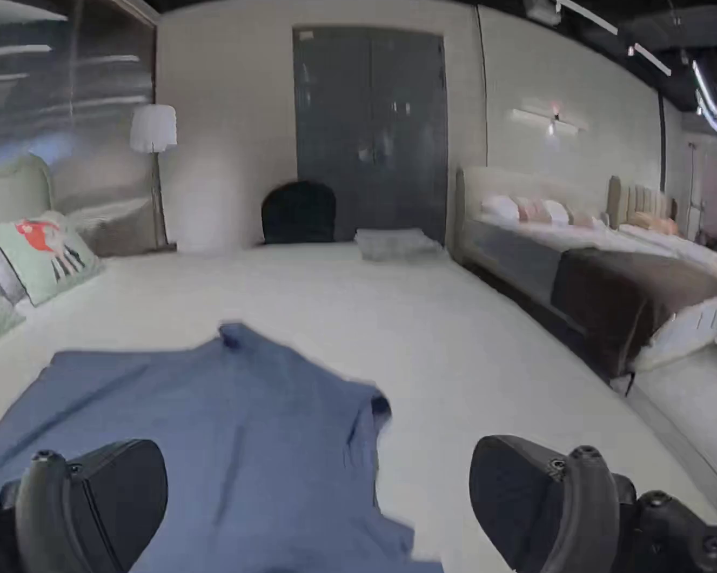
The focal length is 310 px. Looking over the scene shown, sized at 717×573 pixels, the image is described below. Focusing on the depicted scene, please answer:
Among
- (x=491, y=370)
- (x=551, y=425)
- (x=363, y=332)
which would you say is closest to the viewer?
(x=551, y=425)

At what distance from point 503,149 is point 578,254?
185.0cm

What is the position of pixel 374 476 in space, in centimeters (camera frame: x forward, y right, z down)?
(28.0, 2.1, 19.6)

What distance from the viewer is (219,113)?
2312 mm

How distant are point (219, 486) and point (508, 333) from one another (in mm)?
578

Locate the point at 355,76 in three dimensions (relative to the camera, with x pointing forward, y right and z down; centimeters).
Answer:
(240.3, 1.9, -191.8)

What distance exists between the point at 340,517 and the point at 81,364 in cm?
53.8

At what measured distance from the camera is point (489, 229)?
240.8cm

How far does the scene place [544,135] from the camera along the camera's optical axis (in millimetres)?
2756

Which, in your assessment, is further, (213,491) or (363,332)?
(363,332)

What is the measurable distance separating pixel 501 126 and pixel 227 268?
3.009 m

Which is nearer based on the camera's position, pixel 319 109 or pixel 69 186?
pixel 69 186

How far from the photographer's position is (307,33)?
2.184 meters

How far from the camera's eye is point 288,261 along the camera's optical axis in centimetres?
106.3

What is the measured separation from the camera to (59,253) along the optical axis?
2.552 ft

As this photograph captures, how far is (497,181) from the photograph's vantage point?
269.4 cm

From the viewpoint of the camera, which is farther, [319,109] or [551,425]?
[319,109]

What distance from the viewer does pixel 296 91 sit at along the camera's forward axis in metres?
2.378

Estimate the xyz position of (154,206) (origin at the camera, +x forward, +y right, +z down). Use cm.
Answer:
(233.6, -184.4, -75.7)

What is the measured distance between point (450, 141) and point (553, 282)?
1787 mm

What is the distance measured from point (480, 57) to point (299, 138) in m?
2.071

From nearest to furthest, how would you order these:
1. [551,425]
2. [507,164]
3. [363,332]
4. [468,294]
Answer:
[551,425] → [363,332] → [468,294] → [507,164]

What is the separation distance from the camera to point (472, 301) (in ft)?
2.444
